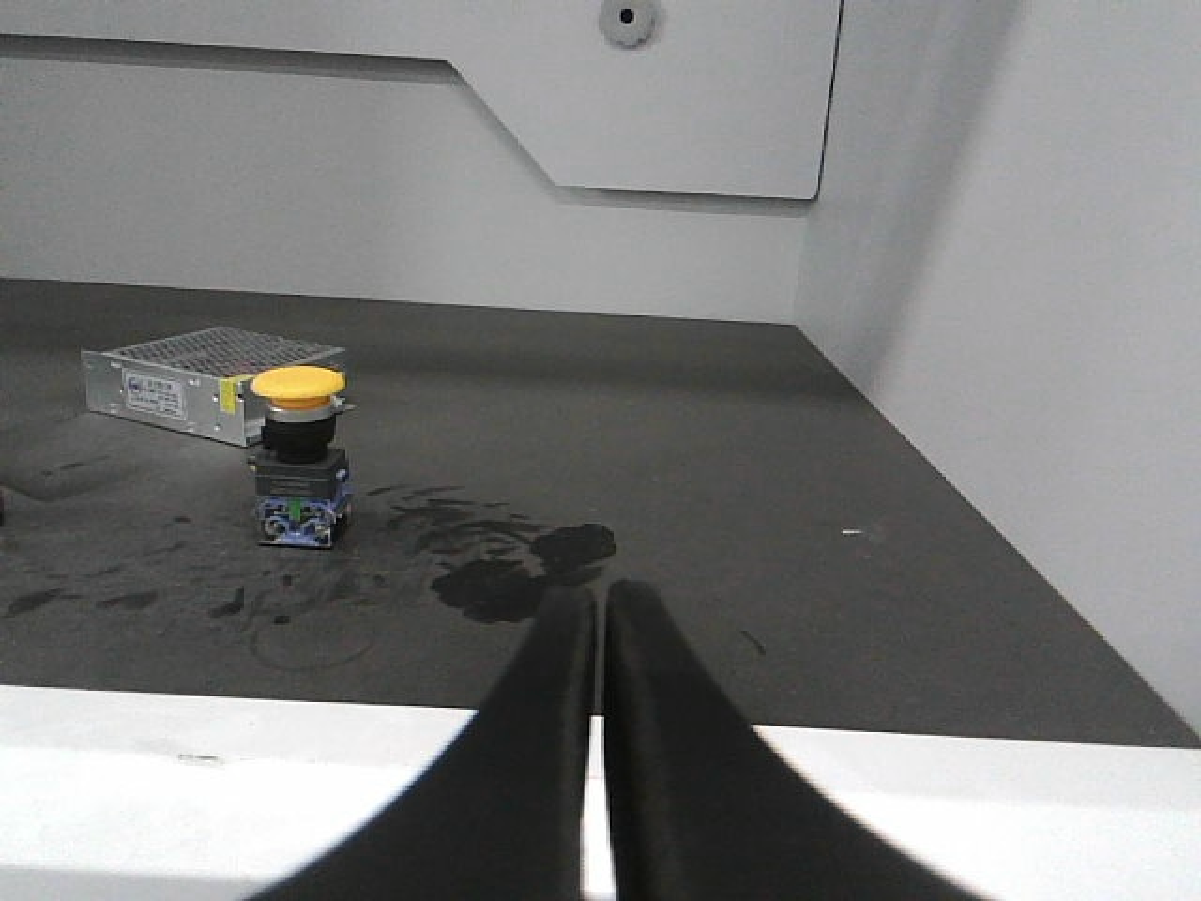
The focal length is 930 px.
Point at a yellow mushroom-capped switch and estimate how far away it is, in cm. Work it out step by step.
Position in the image: (289, 385)
Opposite edges: (252, 388), (344, 388)
Span in the image = 344 - 252 = 92 px
Actual span: about 3.8 cm
Depth = focal length * actual span / span in the image = 930 * 3.8 / 92 = 38.4 cm
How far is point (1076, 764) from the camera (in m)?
0.266
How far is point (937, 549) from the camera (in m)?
0.456
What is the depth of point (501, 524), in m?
0.455
